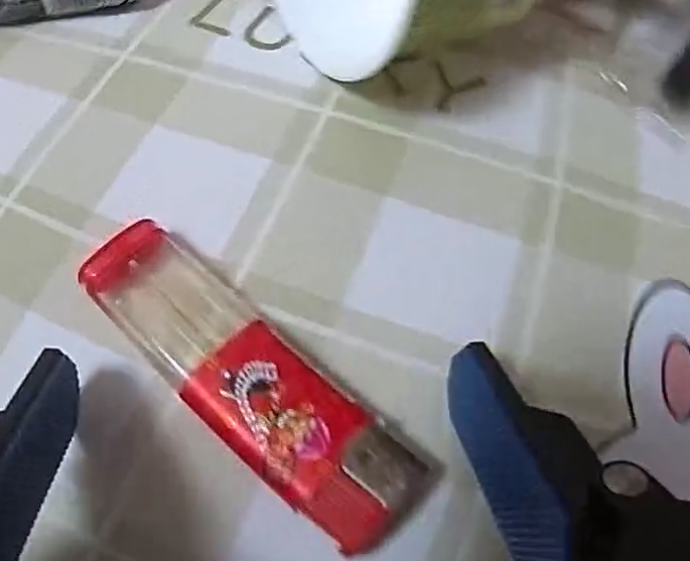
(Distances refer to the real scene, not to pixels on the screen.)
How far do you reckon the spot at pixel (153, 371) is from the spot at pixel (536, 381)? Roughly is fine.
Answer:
82mm
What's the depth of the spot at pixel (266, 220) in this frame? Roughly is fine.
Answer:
146mm
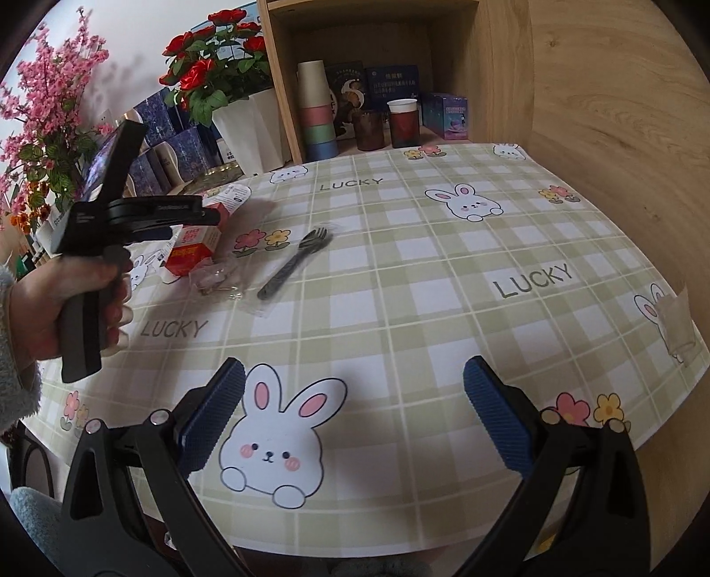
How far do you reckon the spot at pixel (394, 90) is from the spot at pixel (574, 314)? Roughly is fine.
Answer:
744mm
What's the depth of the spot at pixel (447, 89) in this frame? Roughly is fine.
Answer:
586mm
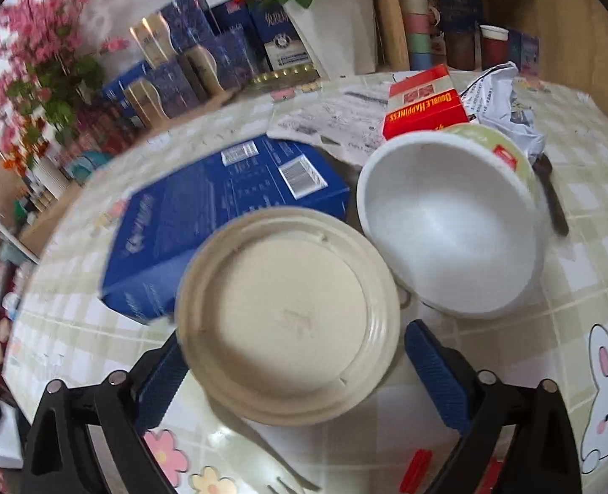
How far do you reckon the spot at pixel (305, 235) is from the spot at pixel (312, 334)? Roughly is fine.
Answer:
41mm
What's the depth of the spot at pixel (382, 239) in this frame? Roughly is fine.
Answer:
126mm
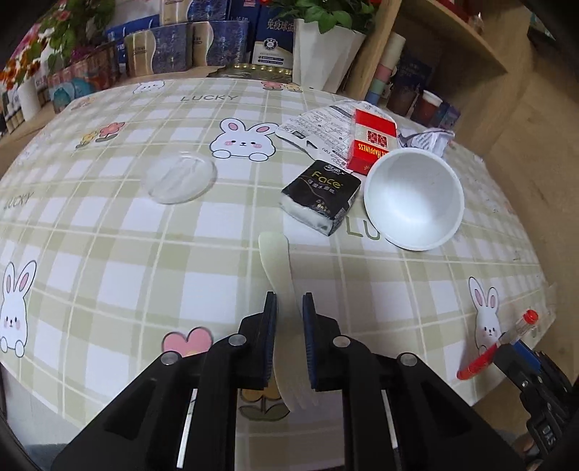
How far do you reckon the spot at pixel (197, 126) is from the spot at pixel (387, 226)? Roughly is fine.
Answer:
240mm
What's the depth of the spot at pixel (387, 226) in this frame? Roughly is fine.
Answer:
182mm
